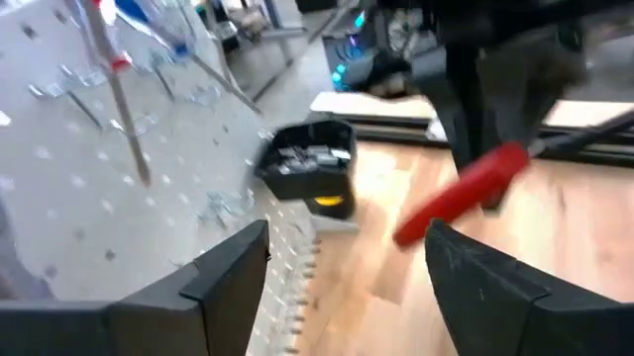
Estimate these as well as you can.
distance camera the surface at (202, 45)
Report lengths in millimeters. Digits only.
314
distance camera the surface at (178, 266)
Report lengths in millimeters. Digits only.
277
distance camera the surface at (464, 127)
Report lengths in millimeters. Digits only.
162
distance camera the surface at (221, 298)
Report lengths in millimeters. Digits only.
66
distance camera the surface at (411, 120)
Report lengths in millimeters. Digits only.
706
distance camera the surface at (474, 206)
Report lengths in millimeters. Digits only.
128
